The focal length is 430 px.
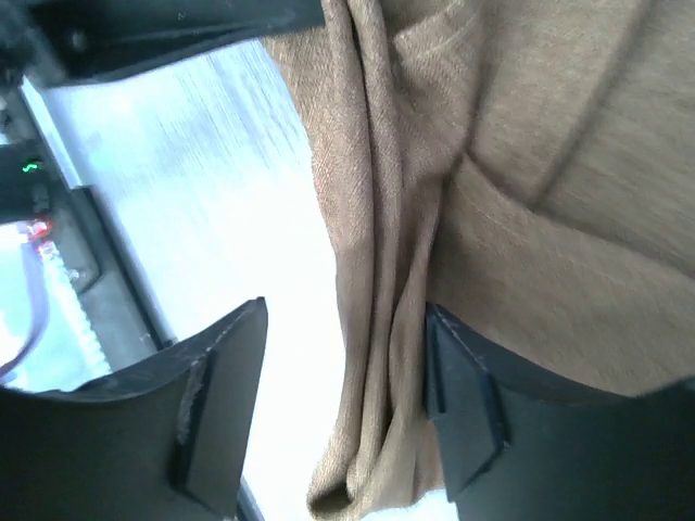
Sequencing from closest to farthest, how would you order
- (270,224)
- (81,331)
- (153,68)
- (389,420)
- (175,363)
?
(175,363) → (153,68) → (389,420) → (270,224) → (81,331)

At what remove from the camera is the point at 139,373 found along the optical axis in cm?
8.0

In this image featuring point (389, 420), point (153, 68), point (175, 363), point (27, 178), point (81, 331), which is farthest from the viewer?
point (81, 331)

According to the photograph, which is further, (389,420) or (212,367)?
(389,420)

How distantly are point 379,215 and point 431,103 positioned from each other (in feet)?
0.129

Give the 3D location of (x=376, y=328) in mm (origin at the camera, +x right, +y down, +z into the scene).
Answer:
(9, 22, 139)

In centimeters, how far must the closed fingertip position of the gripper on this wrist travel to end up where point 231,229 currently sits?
10.5

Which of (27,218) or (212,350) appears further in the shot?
(27,218)

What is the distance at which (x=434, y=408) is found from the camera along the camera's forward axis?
0.401 feet

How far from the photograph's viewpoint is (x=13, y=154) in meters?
0.333

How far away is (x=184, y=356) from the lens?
9.0 centimetres

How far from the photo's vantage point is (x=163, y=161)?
0.820ft

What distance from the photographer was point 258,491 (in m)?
0.291

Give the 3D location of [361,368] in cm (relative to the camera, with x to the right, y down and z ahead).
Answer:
(0.4, 3.7, 14.3)

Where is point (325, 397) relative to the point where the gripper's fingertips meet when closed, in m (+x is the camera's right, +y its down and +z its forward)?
(-0.010, 0.053, 0.070)

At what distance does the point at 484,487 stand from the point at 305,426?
0.174 metres

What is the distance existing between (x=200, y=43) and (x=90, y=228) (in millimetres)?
261

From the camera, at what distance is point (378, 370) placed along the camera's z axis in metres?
0.140

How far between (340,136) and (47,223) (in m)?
0.343

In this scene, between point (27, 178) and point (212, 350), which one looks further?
point (27, 178)

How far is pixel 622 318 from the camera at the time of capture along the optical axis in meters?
0.126

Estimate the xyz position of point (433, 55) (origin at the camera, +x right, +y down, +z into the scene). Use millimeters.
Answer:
(25, -60, 125)

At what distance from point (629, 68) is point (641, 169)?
0.087 ft

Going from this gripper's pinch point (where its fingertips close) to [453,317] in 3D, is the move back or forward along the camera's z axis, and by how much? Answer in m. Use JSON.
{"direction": "back", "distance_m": 0.026}

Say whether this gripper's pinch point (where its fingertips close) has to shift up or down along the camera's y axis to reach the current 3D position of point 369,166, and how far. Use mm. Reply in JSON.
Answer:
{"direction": "up", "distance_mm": 46}

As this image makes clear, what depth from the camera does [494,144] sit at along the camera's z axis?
135 mm
